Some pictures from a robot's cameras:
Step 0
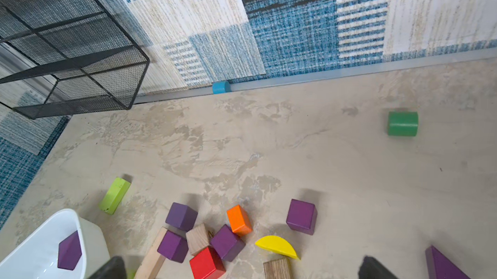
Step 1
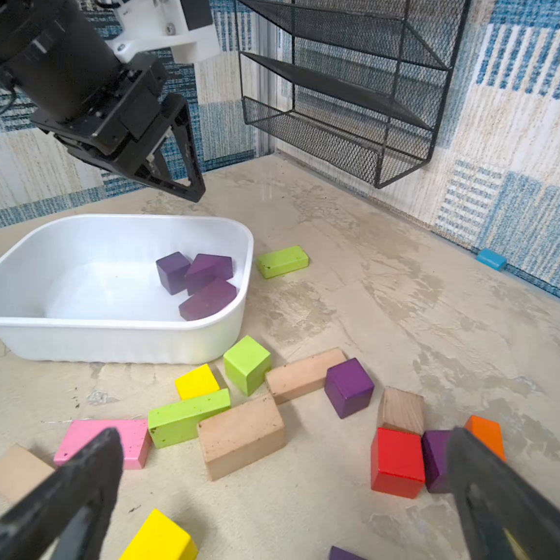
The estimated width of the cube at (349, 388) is 3.9cm.
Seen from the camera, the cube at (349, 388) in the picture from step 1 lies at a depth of 26.6cm.
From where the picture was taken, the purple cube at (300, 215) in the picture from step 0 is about 28.7cm away.
